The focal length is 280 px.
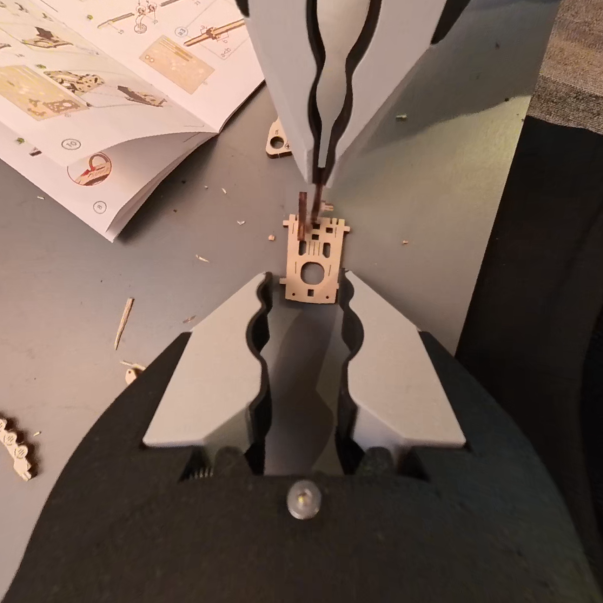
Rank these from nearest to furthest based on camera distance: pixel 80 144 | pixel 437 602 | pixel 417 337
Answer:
pixel 437 602 → pixel 417 337 → pixel 80 144

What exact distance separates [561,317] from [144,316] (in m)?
0.23

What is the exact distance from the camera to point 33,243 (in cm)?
15.7

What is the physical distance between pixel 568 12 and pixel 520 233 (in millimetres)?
1576

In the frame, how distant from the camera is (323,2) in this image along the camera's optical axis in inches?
7.26

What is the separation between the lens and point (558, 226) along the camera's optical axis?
16.6cm

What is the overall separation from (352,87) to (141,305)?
0.14 m

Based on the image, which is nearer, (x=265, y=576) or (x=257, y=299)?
(x=265, y=576)

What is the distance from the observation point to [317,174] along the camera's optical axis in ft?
0.45

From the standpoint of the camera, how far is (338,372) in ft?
0.48

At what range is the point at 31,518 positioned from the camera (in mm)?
135

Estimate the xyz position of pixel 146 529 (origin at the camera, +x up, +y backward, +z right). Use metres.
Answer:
(-0.037, -0.046, -0.025)

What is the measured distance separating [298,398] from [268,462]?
0.109ft

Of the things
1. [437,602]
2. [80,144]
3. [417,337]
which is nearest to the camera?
[437,602]

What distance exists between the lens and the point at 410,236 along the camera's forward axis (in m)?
0.16

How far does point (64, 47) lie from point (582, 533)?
1.154ft

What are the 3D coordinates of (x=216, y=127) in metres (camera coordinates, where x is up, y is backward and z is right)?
(0.102, -0.168, -0.050)

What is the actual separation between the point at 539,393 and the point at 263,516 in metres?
0.16

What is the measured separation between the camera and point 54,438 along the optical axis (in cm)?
14.1

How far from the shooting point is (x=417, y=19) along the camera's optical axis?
0.09 meters

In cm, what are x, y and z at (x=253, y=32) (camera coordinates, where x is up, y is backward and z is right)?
(8.7, -9.3, -1.6)

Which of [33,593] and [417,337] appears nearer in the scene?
[33,593]

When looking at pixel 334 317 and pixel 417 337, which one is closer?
pixel 417 337
